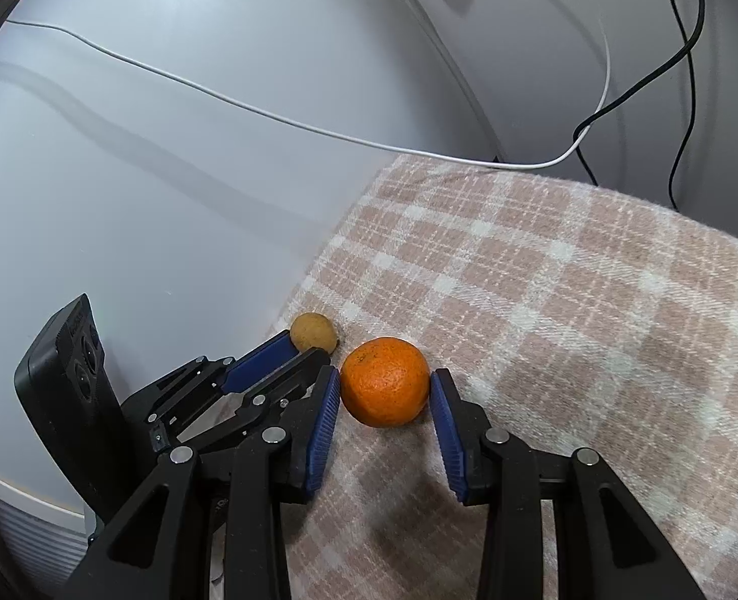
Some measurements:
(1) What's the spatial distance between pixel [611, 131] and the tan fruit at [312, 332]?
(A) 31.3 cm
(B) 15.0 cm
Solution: A
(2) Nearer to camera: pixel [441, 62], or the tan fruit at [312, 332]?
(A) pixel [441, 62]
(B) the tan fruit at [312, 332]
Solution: B
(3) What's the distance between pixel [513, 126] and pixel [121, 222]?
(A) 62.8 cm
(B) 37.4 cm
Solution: B
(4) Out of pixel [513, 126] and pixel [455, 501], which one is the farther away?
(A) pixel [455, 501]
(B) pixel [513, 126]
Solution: B
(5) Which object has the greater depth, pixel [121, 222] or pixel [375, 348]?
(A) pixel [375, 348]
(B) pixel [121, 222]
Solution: B
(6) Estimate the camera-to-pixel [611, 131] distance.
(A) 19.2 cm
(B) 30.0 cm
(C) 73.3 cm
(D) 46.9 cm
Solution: A
